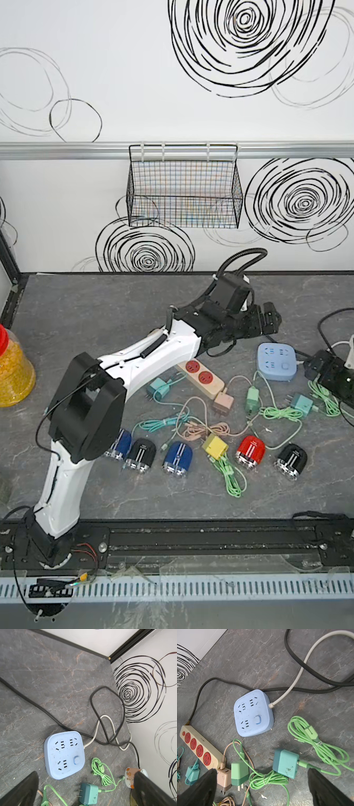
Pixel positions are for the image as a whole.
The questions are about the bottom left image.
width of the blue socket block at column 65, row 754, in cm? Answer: 10.1 cm
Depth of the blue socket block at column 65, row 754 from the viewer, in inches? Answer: 9.4 in
